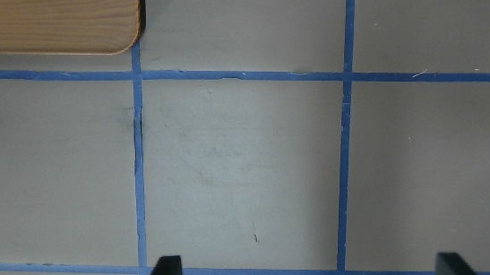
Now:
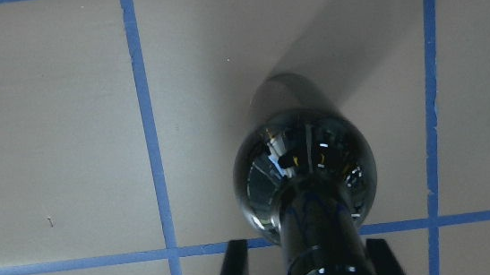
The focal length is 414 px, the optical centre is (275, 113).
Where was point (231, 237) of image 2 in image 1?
[388, 268]
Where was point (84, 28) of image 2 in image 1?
[314, 103]
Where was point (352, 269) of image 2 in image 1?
moved
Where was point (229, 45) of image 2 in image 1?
[412, 127]
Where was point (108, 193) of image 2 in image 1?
[303, 222]
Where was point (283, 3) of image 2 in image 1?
[455, 103]
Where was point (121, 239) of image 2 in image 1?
[304, 258]
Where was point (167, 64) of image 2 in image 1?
[366, 135]
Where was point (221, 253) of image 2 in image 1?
out of view
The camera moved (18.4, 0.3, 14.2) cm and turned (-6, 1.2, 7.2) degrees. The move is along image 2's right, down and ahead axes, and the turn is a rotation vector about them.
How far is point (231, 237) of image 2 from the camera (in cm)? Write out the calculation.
Same point in image 1: (388, 268)
Lens distortion: small
With the camera's turn undone = (388, 268) rotated by (6, -1.2, -7.2) degrees = (391, 206)
Shift in x = 391 − 231 = 160 px
Pixels from centre = 391 − 275 = 116 px
Depth = (focal length × move right − pixels from centre × move ahead) ÷ shift = (414 × 18.4 − 116 × 14.2) ÷ 160 = (7617.6 − 1647.2) ÷ 160 = 5970.4 ÷ 160 = 37.3 cm
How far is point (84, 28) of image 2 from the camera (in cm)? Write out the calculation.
Same point in image 1: (314, 103)
Lens distortion: small
With the camera's turn undone = (314, 103) rotated by (6, -1.2, -7.2) degrees = (301, 55)
Shift in x = 301 − 84 = 217 px
Pixels from centre = 301 − 275 = 26 px
Depth = (focal length × move right − pixels from centre × move ahead) ÷ shift = (414 × 18.4 − 26 × 14.2) ÷ 217 = (7617.6 − 369.2) ÷ 217 = 7248.4 ÷ 217 = 33.4 cm
